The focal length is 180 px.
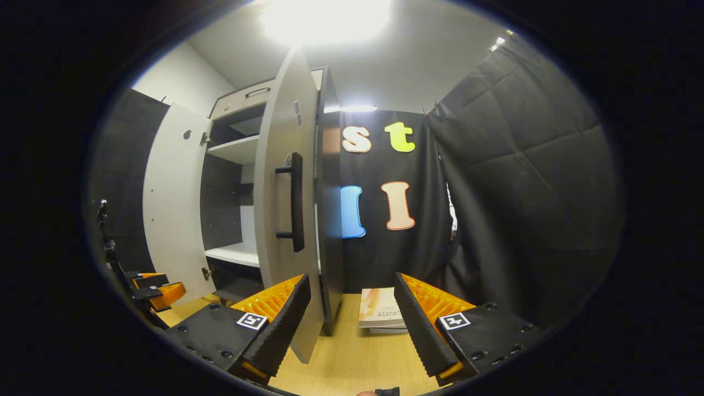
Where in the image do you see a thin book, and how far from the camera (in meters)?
[379, 308], 0.503 meters

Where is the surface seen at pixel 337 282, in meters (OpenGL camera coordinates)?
(-0.051, -0.316, -0.552)

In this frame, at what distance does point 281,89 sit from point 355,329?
794 mm

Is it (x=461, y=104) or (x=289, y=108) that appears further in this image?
(x=461, y=104)

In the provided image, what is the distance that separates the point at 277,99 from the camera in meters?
0.198

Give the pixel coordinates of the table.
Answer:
(352, 357)

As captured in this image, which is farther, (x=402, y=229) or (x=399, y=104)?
(x=399, y=104)

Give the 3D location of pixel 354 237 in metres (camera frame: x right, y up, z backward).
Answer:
(0.013, -0.206, -0.881)

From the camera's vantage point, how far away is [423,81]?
90.6 cm

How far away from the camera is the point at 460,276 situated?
736 millimetres

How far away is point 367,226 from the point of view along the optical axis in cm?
89.5

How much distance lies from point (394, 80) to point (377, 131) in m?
0.544

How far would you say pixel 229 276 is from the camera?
0.597 m

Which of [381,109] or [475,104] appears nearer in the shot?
[475,104]

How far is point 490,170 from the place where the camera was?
0.560 metres

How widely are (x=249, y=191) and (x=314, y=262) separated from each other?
56.0cm

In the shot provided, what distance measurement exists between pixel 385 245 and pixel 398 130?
81.8cm

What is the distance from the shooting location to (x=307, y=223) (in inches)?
14.27

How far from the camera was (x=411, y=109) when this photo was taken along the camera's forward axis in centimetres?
112.5
